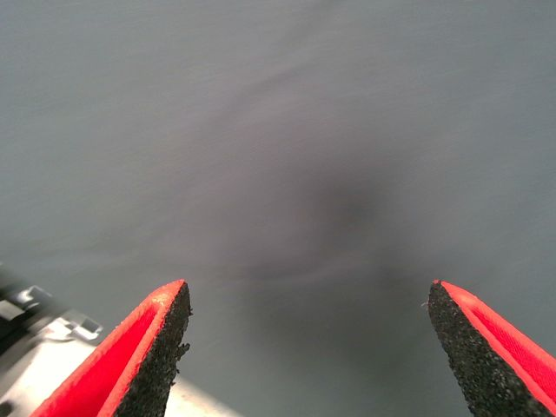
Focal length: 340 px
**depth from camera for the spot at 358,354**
18.7 cm

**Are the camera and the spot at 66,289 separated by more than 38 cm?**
No

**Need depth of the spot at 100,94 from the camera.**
15.0 cm

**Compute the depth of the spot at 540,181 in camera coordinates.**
15.4 cm

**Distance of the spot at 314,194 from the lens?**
16.0 cm

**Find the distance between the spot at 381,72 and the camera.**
14.3 cm

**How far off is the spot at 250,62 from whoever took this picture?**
14.4 cm

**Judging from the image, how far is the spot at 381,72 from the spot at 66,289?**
19.5 cm

